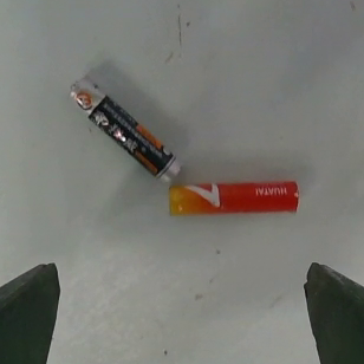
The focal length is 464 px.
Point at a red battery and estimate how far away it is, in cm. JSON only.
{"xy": [233, 197], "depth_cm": 15.2}
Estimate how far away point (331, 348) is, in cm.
12.3
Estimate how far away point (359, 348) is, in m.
0.102
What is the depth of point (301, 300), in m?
0.173
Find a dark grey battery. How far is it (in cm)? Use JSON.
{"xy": [123, 130], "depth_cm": 14.5}
